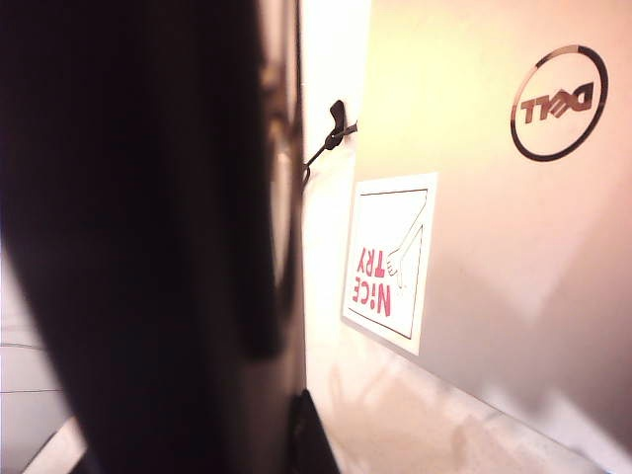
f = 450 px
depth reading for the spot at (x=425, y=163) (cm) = 23.1
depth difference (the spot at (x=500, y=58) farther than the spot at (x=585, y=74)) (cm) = 3.8
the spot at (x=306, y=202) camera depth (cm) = 45.9
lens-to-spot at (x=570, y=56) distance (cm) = 15.6
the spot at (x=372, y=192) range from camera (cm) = 28.2
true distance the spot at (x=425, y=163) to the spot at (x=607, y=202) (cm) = 10.2
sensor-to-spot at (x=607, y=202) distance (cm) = 13.8
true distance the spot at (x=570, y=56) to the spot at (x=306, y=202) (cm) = 32.1
